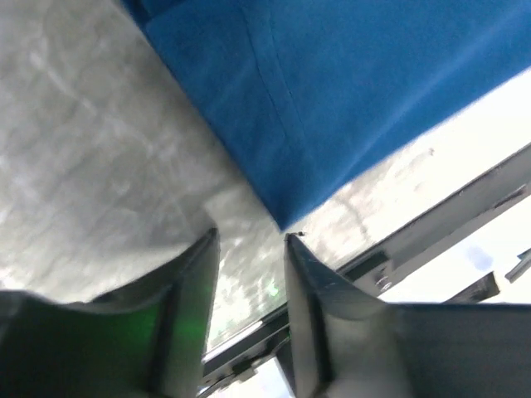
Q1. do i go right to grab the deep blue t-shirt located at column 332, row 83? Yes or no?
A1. Yes

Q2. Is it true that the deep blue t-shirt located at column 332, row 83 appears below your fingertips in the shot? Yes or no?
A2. No

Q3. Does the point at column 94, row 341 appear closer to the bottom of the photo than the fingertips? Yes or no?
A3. Yes

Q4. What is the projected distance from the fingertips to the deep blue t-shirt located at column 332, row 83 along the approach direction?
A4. 0.8 in

